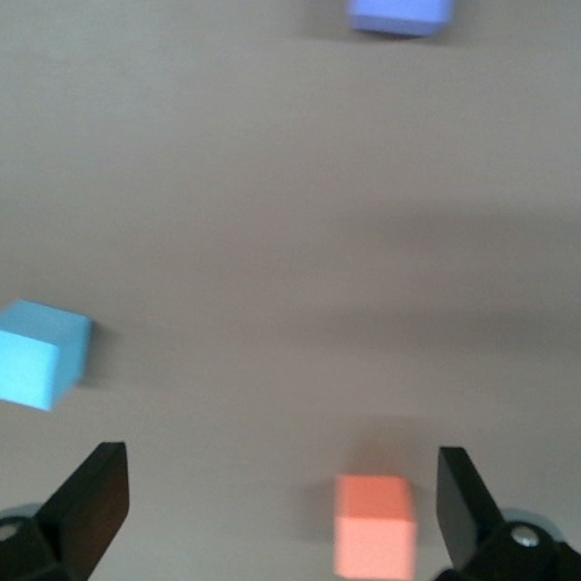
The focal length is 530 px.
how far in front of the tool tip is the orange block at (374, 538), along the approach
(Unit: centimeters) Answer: 26.2 centimeters from the fingertips.
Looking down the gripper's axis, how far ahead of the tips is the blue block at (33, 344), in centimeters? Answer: Around 24.4 centimeters to go.
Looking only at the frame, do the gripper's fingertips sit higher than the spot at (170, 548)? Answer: Yes.
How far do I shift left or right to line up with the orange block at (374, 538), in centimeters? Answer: 5.9 centimeters to the right, roughly.
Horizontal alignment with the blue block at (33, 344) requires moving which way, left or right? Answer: The blue block at (33, 344)? left.
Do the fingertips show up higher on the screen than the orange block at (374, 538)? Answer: Yes.
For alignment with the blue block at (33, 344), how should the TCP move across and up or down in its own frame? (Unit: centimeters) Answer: Go 21.2 centimeters to the left and 3.1 centimeters down.
